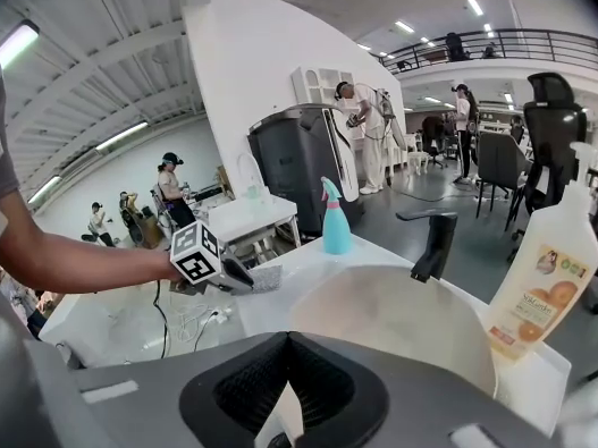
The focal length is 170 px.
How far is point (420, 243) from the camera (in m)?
1.20
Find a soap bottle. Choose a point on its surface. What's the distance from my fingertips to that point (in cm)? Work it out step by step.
Where the fingertips would meet: at (279, 327), depth: about 10.7 cm
Soap bottle: at (336, 228), depth: about 46.1 cm
Ahead = object depth - fingertip depth = 46.1 - 10.7 = 35.4 cm
Right of the fingertips: about 13.5 cm
Down from the fingertips: about -10.2 cm
Distance = sqrt(ahead^2 + right^2 + down^2) = sqrt(35.4^2 + 13.5^2 + (-10.2)^2) = 39.2 cm
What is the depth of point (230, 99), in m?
1.15
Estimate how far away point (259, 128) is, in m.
1.14
